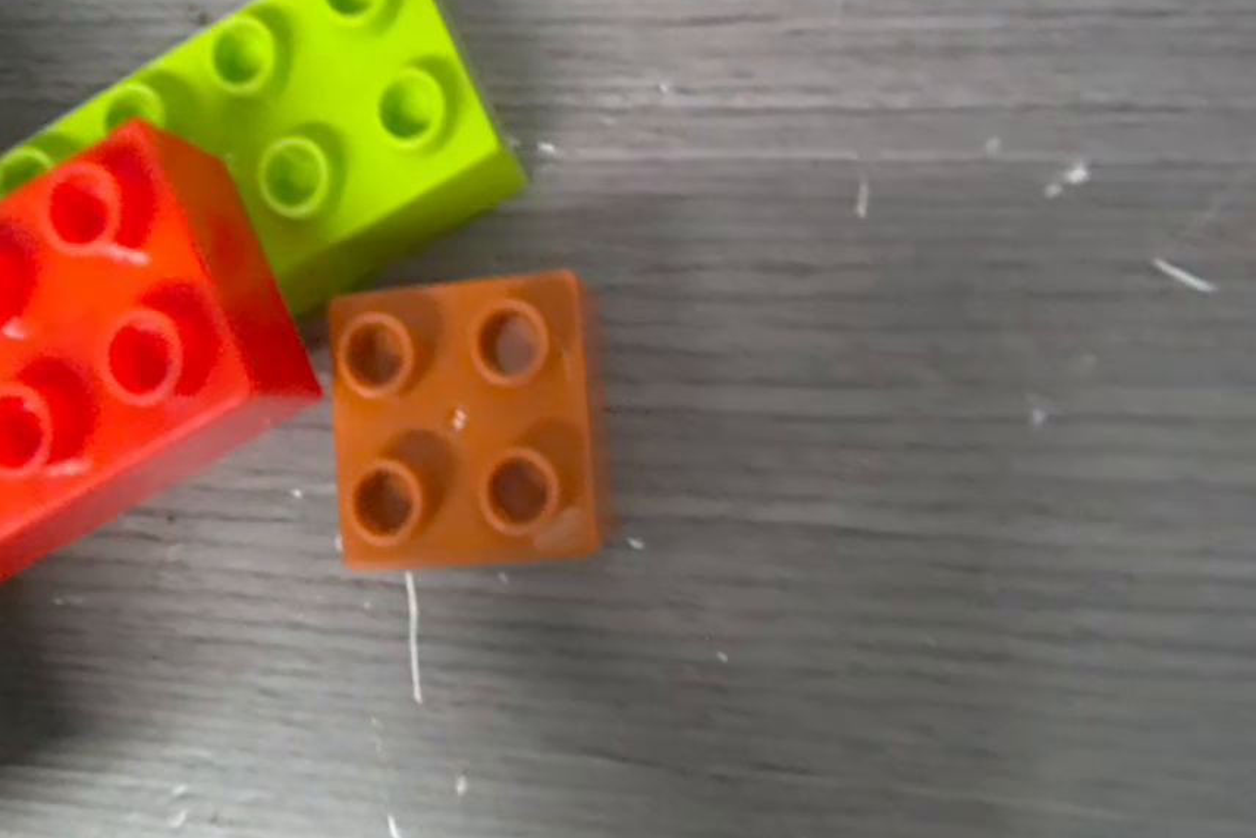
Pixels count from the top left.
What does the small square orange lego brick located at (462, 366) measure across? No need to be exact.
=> 32 millimeters
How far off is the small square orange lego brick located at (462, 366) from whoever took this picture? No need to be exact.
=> 118 millimeters
